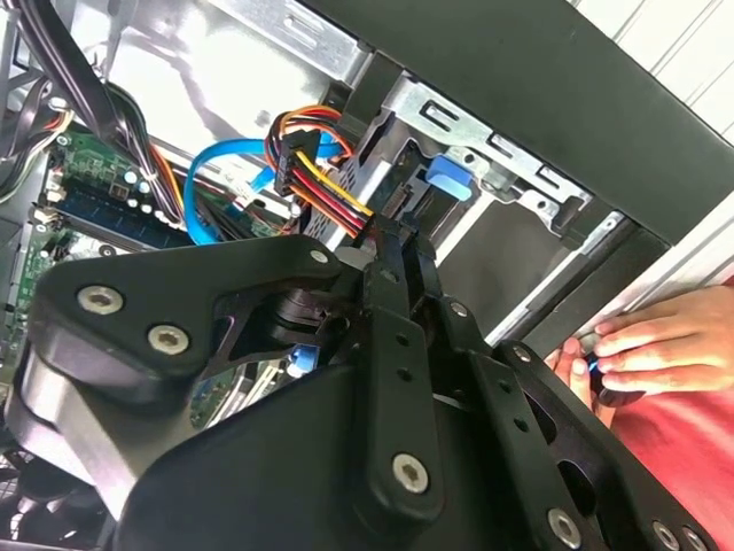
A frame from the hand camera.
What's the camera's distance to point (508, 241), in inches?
It's 9.6 in away.

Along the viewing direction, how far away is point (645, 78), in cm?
About 13.2 cm.

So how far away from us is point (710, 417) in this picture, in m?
I'd say 0.571 m.

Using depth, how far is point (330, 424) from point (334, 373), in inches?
About 0.5 in.

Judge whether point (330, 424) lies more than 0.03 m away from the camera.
Yes.

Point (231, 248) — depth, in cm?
Somewhere near 10.0 cm.

